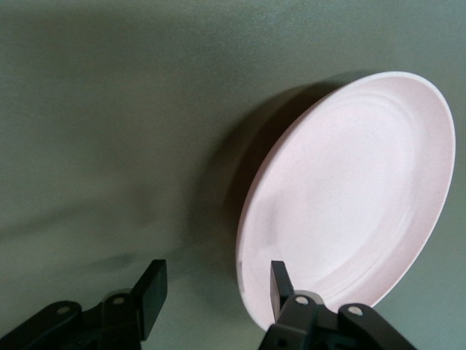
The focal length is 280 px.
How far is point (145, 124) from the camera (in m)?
0.14
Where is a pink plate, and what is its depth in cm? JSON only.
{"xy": [346, 196], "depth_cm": 21.8}
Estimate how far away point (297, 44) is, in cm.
16.1
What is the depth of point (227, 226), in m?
0.18
